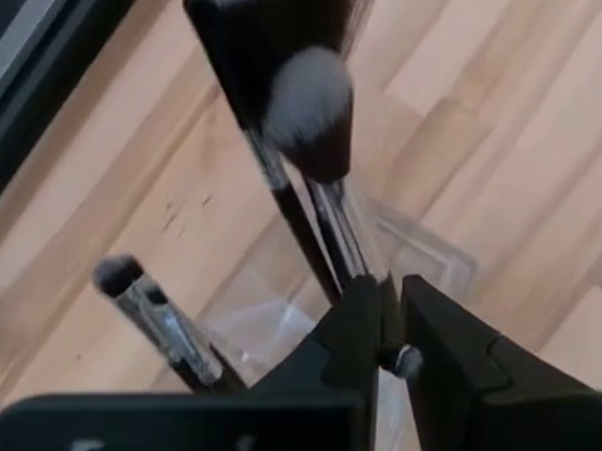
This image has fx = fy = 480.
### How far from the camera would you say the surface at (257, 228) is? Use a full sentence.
Judging by eye, the surface at (257, 228) is 22.4 centimetres from the camera.

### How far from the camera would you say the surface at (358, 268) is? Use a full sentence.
In this image, the depth of the surface at (358, 268) is roughly 13.4 centimetres.

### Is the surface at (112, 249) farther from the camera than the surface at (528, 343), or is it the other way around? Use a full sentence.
Seen from the camera, of the surface at (112, 249) and the surface at (528, 343) the further one is the surface at (112, 249).

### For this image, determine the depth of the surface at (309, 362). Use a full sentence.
The camera sees the surface at (309, 362) at a depth of 6.7 centimetres.

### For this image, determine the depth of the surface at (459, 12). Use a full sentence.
The photo places the surface at (459, 12) at a depth of 20.6 centimetres.

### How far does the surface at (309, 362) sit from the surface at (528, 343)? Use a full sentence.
Between the surface at (528, 343) and the surface at (309, 362), the distance is 15.8 centimetres.

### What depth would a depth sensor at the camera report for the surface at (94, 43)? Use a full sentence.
From the lens, the surface at (94, 43) is about 24.7 centimetres away.

